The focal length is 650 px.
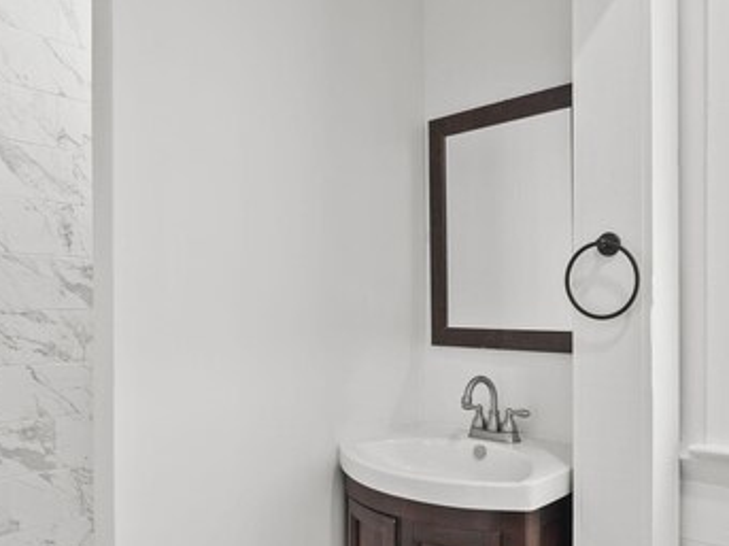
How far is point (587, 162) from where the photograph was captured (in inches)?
55.4

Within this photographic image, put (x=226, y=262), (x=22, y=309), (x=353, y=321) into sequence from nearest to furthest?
(x=226, y=262), (x=353, y=321), (x=22, y=309)

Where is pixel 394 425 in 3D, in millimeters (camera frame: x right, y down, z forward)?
(98, 482, 2014)

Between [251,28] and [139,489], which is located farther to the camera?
[251,28]

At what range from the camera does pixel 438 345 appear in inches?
82.3

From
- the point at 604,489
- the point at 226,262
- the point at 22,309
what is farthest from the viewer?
the point at 22,309

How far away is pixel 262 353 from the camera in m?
1.68

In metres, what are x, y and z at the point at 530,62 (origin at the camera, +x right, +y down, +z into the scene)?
(0.49, -0.61, 1.90)

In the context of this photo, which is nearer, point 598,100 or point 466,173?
point 598,100

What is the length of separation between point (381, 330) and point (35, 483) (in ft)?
5.53

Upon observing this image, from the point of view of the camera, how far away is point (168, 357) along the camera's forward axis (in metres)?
1.50

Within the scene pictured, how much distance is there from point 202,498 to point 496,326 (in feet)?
3.09

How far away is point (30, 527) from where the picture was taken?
2672 mm

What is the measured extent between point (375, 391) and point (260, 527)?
1.70ft

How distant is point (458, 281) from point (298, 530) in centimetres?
87

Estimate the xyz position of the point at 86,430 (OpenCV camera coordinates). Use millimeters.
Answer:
(-1171, 677, 2862)

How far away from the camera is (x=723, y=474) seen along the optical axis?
1316mm

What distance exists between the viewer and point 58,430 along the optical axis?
2.80 meters

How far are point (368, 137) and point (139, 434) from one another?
1063 millimetres

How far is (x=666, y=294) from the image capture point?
1347 millimetres

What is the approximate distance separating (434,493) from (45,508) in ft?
6.48

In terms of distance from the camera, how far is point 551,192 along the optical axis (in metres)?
1.81

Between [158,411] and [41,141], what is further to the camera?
[41,141]
